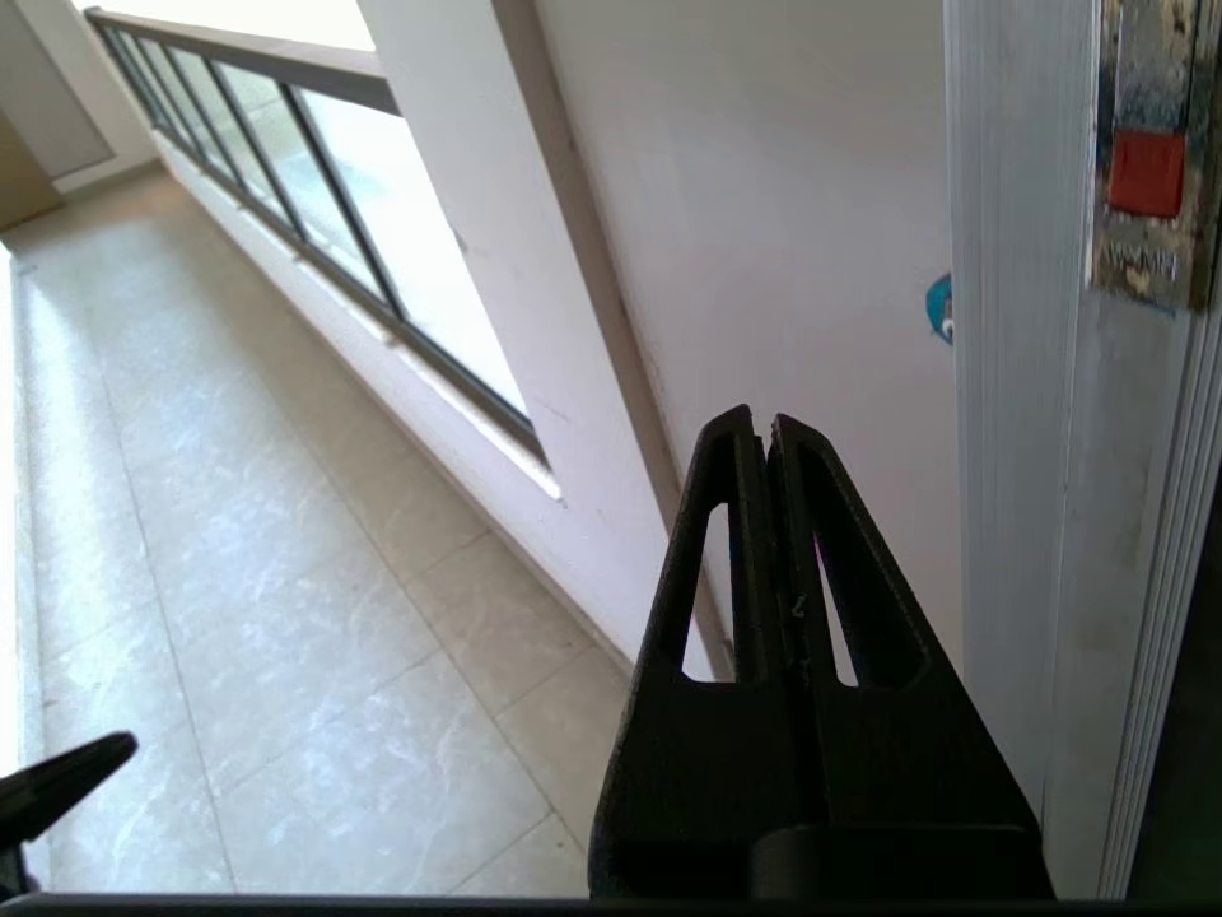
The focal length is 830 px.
**Not the length, the width: how wide is the red button @ 1150,171?**
1.3 cm

